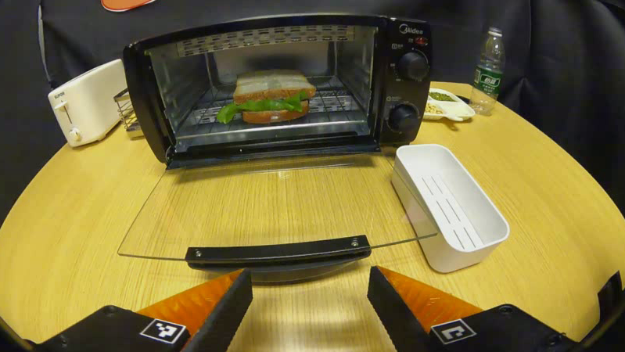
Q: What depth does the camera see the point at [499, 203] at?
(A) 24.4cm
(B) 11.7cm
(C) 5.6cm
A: A
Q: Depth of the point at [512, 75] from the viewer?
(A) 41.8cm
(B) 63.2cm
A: B
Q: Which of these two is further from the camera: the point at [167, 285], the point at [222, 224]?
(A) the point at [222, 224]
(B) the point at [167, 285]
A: A
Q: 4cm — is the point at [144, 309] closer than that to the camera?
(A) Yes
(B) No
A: B
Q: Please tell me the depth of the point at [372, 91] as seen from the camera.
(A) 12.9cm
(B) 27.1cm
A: B
